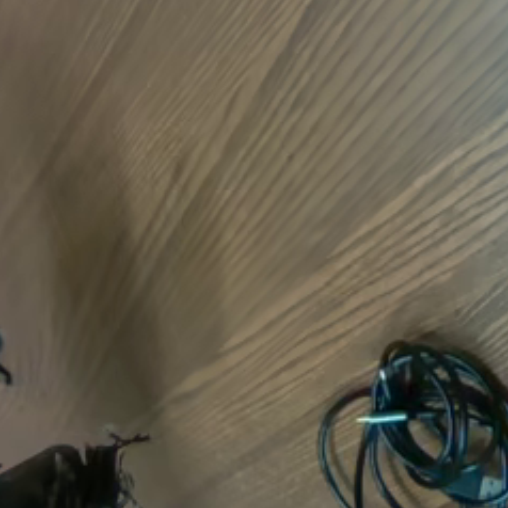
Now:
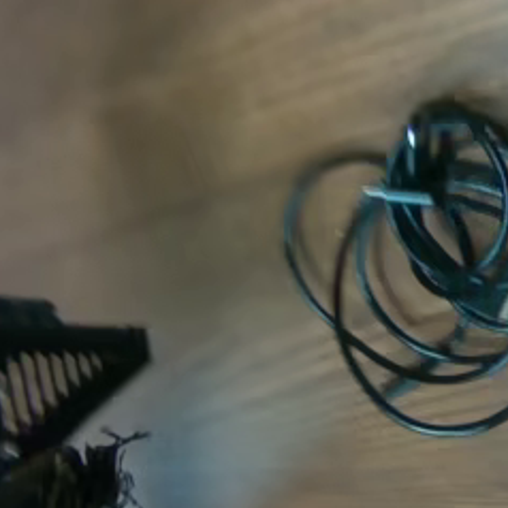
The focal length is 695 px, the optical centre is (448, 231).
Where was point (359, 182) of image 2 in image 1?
[360, 412]
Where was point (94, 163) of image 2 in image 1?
[181, 435]
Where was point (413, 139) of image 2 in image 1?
[384, 375]
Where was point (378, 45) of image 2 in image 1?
[354, 310]
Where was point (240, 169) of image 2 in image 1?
[282, 418]
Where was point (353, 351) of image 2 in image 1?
out of view
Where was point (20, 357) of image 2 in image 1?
moved
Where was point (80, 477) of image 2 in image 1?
on the gripper
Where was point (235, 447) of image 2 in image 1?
out of view
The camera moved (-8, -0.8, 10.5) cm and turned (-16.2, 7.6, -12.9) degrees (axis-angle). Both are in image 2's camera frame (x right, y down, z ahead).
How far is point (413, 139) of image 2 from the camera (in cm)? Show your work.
Match in image 1: (384, 375)
Lens distortion: small
With the camera's turn undone = (384, 375) rotated by (16.2, -7.6, 12.9) degrees = (282, 150)
Parallax in x = 282 − 413 = -131 px
Pixels from centre = 282 − 448 = -166 px
Depth = (focal length × move right − pixels from centre × move ahead) ÷ parallax = (695 × (-8) − (-166) × 10.5) ÷ (-131) = (-5560 − (-1743)) ÷ (-131) = -3817 ÷ (-131) = 29.1 cm
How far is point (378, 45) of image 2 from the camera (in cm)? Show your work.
Match in image 1: (354, 310)
Lens distortion: small
With the camera's turn undone = (354, 310) rotated by (16.2, -7.6, 12.9) degrees = (263, 78)
Parallax in x = 263 − 378 = -115 px
Pixels from centre = 263 − 448 = -185 px
Depth = (focal length × move right − pixels from centre × move ahead) ÷ parallax = (695 × (-8) − (-185) × 10.5) ÷ (-115) = (-5560 − (-1942.5)) ÷ (-115) = -3617.5 ÷ (-115) = 31.5 cm
